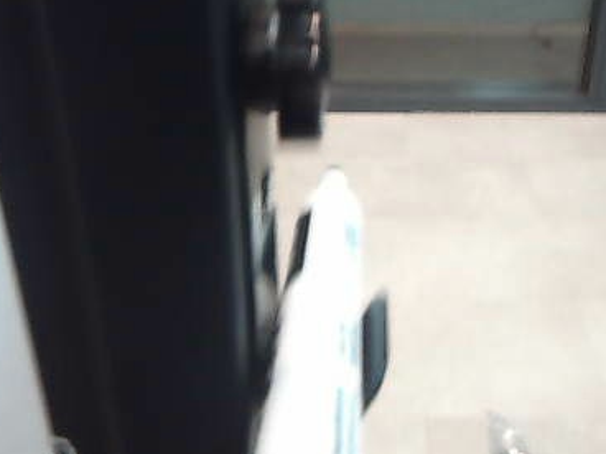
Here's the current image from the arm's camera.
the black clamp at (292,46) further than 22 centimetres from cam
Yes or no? No
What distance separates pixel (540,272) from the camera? 156.1 centimetres
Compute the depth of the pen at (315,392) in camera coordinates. 11.0 centimetres
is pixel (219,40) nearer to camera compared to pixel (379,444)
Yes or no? Yes
